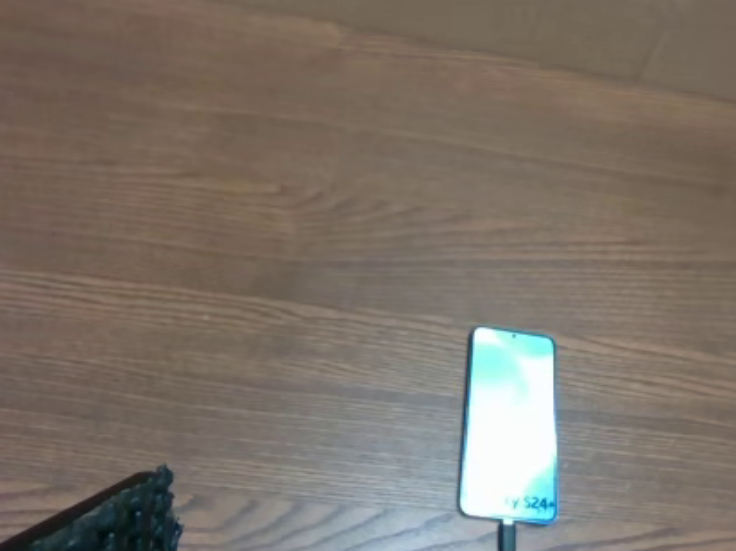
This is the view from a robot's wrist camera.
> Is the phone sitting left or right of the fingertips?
right
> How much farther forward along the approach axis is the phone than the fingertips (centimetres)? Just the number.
33.5
